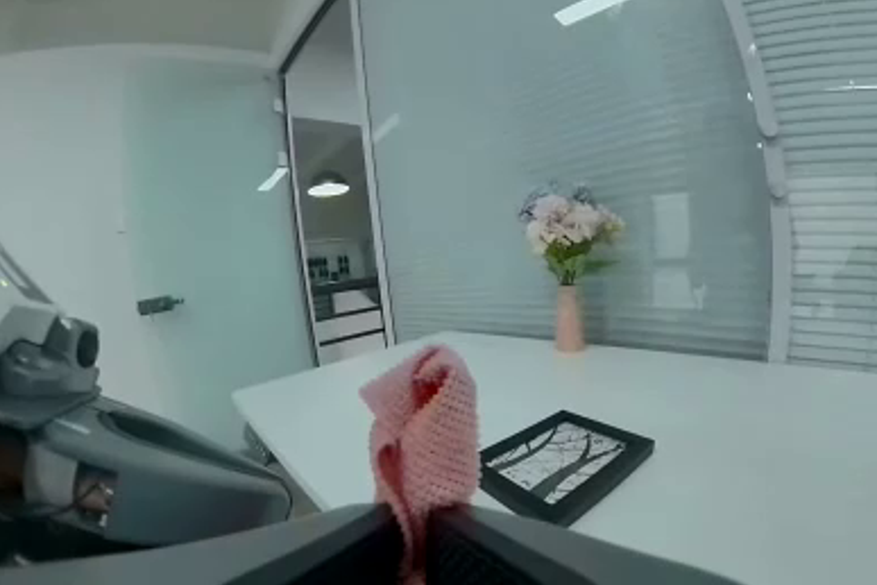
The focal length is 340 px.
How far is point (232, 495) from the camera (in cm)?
11.2
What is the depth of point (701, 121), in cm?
41.9
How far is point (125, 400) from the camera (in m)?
1.373
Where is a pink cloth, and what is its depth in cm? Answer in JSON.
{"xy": [427, 422], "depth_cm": 10.6}
